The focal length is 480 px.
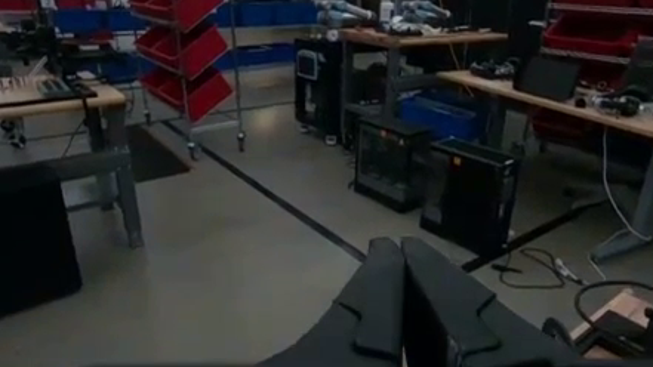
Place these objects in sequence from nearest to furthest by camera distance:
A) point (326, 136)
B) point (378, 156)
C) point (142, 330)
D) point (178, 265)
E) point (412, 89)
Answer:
1. point (142, 330)
2. point (178, 265)
3. point (378, 156)
4. point (412, 89)
5. point (326, 136)

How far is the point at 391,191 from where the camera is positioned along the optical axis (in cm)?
309.1

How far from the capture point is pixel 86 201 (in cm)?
253.6

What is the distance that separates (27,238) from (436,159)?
2.001m

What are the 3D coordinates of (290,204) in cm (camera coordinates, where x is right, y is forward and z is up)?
(-22.6, 313.0, -13.9)

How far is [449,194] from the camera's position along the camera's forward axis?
2645 mm

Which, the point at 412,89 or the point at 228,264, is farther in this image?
the point at 412,89

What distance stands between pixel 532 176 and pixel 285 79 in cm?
344.6

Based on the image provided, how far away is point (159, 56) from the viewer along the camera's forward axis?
12.162 ft

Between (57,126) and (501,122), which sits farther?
(57,126)

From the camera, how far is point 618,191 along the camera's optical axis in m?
2.937

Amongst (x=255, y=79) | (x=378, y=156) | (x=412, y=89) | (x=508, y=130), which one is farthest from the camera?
(x=255, y=79)

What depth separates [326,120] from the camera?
4.276 m

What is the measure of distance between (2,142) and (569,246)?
419.5cm

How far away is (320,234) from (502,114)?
1.622 metres

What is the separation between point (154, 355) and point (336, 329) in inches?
80.82

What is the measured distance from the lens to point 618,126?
226.1cm

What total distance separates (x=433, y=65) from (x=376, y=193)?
1.262 meters

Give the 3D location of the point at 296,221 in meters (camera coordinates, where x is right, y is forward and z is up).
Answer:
(-0.176, 2.935, -0.229)

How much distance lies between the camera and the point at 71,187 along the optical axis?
8.817ft

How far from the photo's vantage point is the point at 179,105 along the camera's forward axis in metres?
3.687

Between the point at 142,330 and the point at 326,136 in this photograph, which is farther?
the point at 326,136

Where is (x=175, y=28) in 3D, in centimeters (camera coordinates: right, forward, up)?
(-110.9, 355.9, 114.2)
